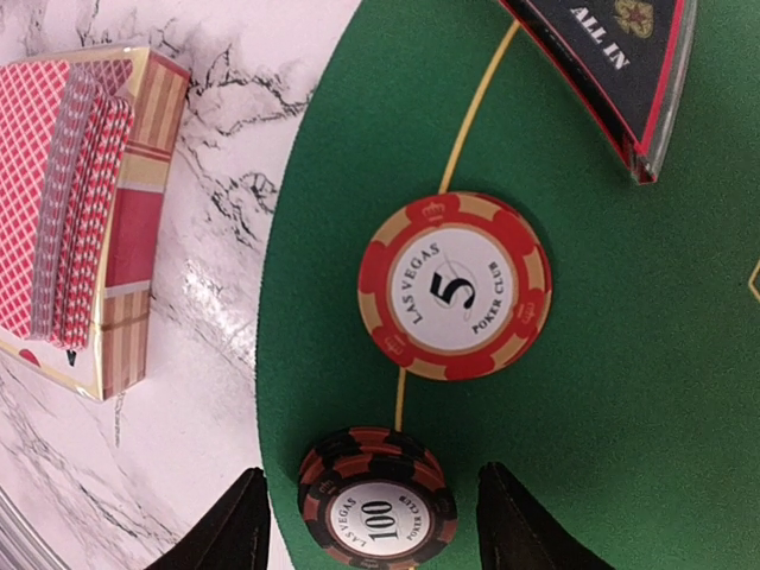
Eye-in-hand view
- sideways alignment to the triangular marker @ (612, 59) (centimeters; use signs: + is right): 5.8
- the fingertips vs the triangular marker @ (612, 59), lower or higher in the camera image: lower
